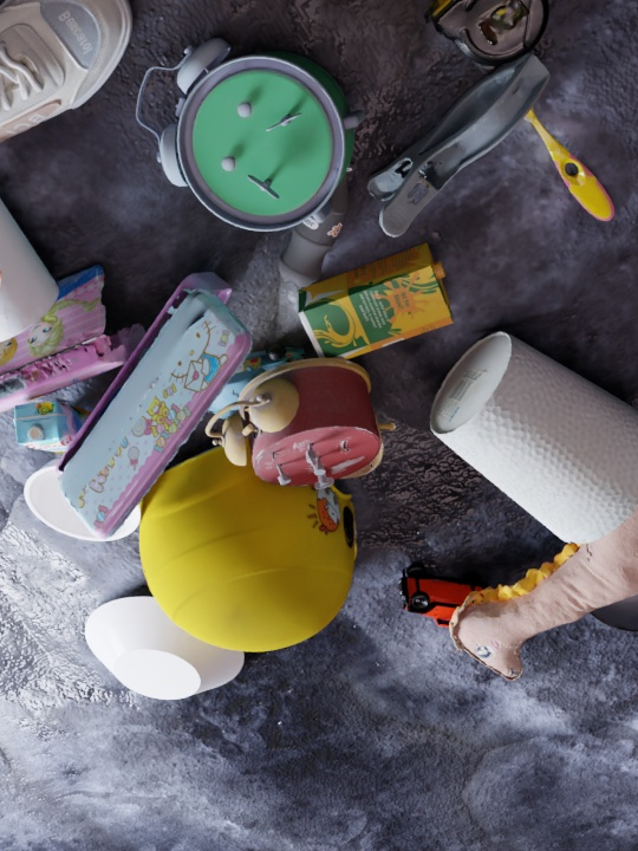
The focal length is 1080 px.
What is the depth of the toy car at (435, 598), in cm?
111.0
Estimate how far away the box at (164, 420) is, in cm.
88.0
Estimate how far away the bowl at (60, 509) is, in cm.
102.4
